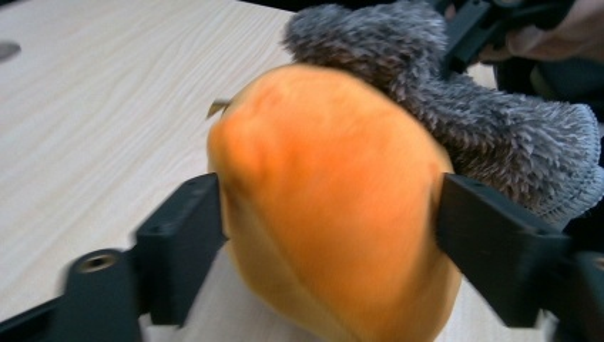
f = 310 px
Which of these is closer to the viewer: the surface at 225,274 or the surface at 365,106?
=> The surface at 365,106.
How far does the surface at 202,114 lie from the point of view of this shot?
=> Around 27.8 centimeters.
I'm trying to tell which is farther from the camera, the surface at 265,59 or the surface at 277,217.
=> The surface at 265,59.
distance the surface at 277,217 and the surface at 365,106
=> Around 5.0 centimeters.
